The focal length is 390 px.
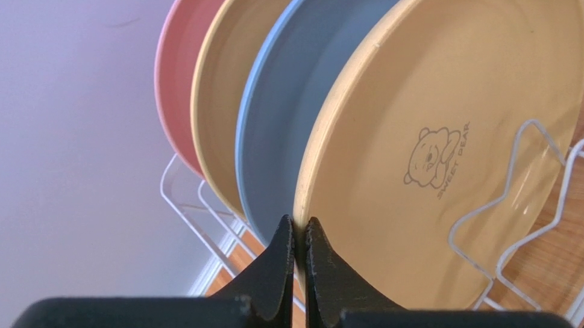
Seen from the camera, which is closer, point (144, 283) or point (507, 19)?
point (507, 19)

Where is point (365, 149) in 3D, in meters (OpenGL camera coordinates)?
(0.028, 0.005, -0.148)

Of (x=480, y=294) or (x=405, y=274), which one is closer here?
(x=405, y=274)

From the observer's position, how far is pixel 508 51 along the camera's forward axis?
16.9cm

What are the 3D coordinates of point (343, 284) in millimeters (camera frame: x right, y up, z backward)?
(11, -26, -82)

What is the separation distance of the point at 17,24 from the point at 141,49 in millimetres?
94

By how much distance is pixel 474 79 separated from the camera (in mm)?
167

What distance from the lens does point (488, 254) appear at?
0.22m

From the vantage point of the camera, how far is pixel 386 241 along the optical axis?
0.562ft

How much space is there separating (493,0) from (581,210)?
0.17 metres

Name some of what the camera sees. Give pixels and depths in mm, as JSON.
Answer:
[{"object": "cream-tan plate", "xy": [226, 92], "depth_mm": 220}, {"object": "blue plate", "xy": [294, 109], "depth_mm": 178}, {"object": "pink plate", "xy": [176, 73], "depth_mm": 264}, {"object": "pale yellow plate", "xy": [448, 136], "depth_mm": 172}]

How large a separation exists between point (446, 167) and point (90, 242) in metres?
0.37

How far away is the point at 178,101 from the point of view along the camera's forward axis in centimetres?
27.2

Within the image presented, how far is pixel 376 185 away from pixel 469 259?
9.6cm

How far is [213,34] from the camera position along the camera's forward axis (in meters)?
0.20

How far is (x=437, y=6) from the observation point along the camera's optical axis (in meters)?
0.14

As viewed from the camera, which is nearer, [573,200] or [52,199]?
[573,200]

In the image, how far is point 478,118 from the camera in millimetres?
178
